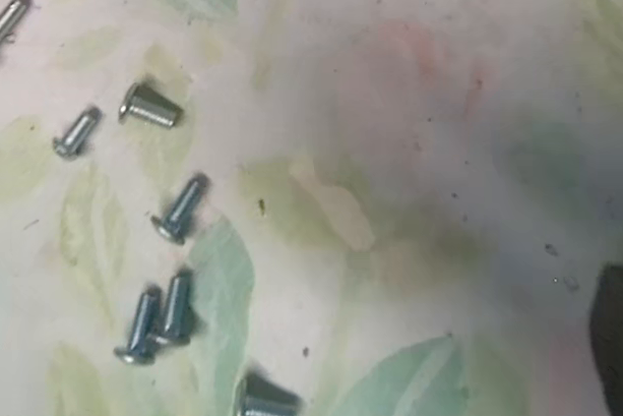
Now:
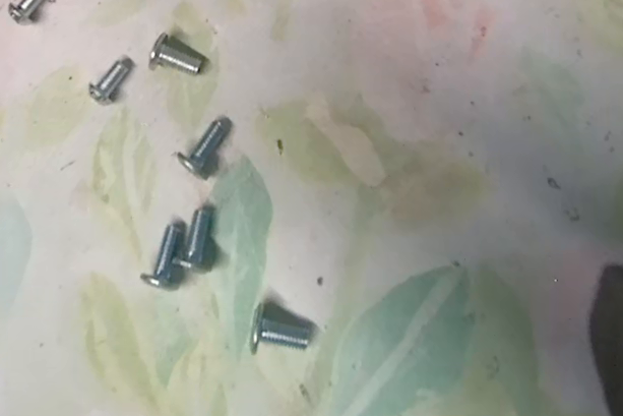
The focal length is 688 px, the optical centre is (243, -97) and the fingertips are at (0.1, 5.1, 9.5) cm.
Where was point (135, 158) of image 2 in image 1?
[105, 217]
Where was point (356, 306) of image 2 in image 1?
[344, 380]
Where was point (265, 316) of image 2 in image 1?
[249, 392]
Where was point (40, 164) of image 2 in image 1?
[0, 223]
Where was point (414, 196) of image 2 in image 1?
[405, 262]
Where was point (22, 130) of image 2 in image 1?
out of view
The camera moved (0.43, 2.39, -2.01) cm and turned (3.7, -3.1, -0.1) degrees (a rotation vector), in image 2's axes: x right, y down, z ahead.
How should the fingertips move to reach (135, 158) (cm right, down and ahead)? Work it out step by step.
In image 1: (105, 217)
Lens distortion: small
Without the rotation = (105, 217) rotated by (-3.7, 3.1, 0.1) degrees = (139, 269)
Disparity in y = 269 - 158 = 111 px
Pixels from centre = 269 - (-97) = 366 px
Depth = (focal length * move down - pixels from centre * move ahead) / disparity = (688 * 2.39 - 366 * (-2.01)) / 111 = (1644.32 - (-735.66)) / 111 = 2379.98 / 111 = 21.4 cm
Right of the camera ≈ -3.4 cm
Down from the camera ≈ 7.4 cm
From the fingertips = (right, down, depth) - fingertips = (-3.4, 7.4, 21.4) - (0.1, 5.1, 9.5) = (-3.5, 2.3, 11.9) cm
Between the fingers? no
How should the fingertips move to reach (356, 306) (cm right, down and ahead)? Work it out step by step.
In image 1: (344, 380)
Lens distortion: small
Without the rotation = (344, 380) rotated by (-3.7, 3.1, 0.1) degrees = (387, 454)
Disparity in y = 454 - 306 = 148 px
Pixels from centre = 454 - (-97) = 551 px
Depth = (focal length * move down - pixels from centre * move ahead) / disparity = (688 * 2.39 - 551 * (-2.01)) / 148 = (1644.32 - (-1107.51)) / 148 = 2751.83 / 148 = 18.6 cm
Right of the camera ≈ 3.0 cm
Down from the camera ≈ 10.1 cm
From the fingertips = (right, down, depth) - fingertips = (3.0, 10.1, 18.6) - (0.1, 5.1, 9.5) = (2.9, 5.0, 9.1) cm
Between the fingers? no
